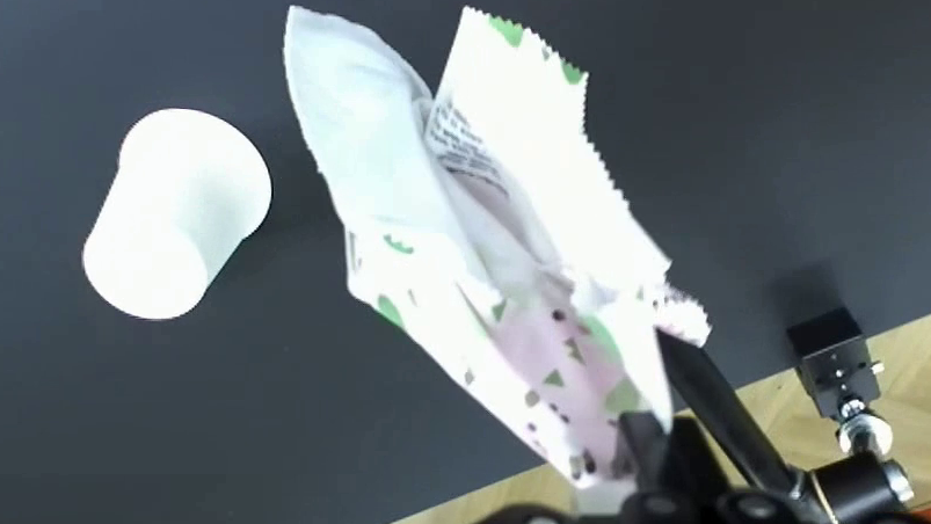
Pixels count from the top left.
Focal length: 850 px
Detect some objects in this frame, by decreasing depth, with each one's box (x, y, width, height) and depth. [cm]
black clamp mount: [787, 307, 107, 150], 59.5 cm
white cup: [82, 109, 189, 211], 47.1 cm

